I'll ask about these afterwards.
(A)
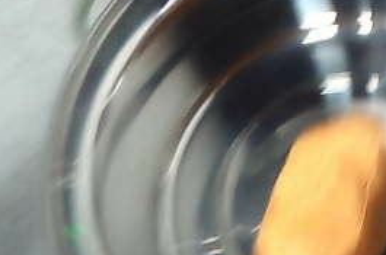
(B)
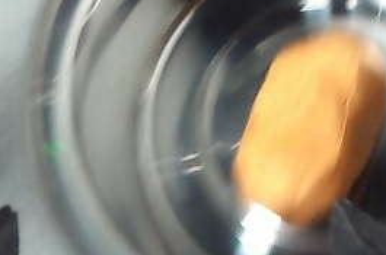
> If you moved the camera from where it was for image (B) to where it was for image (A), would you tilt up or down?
Up
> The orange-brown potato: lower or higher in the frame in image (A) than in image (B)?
Lower
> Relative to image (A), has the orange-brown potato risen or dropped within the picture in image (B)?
Risen
